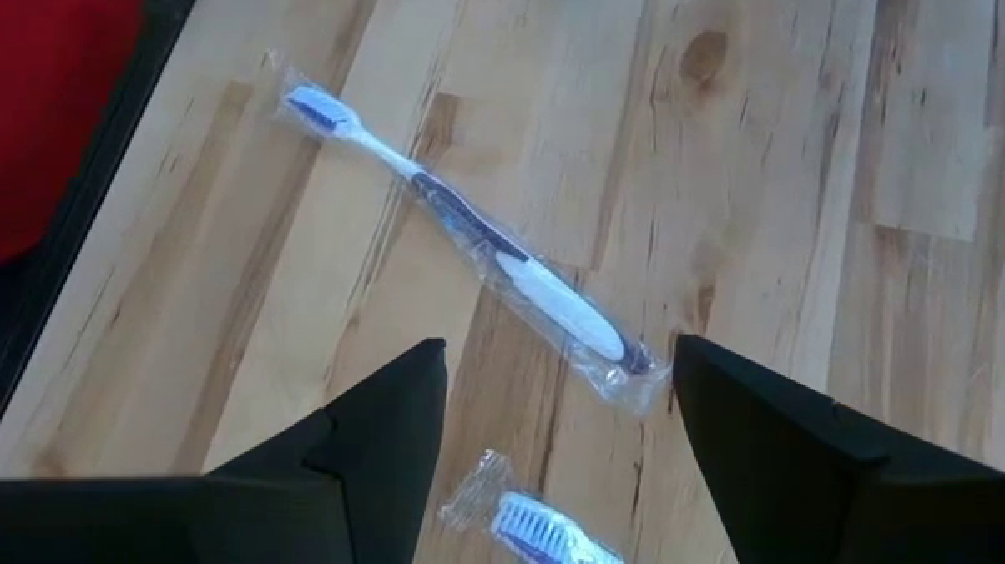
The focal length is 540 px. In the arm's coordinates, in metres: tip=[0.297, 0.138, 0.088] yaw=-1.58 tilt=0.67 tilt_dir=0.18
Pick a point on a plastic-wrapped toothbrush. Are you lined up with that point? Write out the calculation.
Plastic-wrapped toothbrush: at (613, 361)
Where the gripper would land if lowered straight down: (588, 389)
Gap right in the picture ≈ 0.009 m
Gap up in the picture ≈ 0.010 m
Picture right, in the arm's axes = (cos(yaw), sin(yaw)) = (cos(-1.58), sin(-1.58)) = (-0.009, -1.000)
Picture up, in the arm's axes = (-sin(yaw), cos(yaw)) = (1.000, -0.009)
Move = gap right × picture right + gap up × picture up = 0.009 × (-0.009, -1.000) + 0.010 × (1.000, -0.009) = (0.010, -0.009) m
Target = tip + move = (0.297, 0.138) + (0.010, -0.009) = (0.307, 0.129) m
Distance to move = √(0.010² + (-0.009)²) = 0.013 m
Lined up (within 0.02 m)? 0.013 < 0.02, so yes
